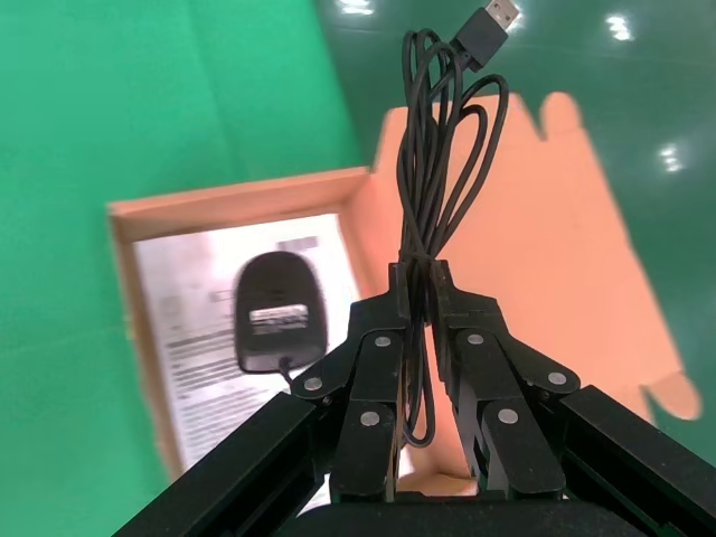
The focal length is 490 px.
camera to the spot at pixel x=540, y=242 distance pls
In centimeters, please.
38.9 centimeters
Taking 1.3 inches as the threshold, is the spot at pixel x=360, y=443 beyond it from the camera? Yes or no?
yes
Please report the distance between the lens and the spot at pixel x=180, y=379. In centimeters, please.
32.2 centimeters
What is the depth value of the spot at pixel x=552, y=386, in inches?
3.8 inches
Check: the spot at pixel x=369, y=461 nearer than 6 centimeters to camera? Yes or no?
no
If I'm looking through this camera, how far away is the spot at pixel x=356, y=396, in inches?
3.8 inches
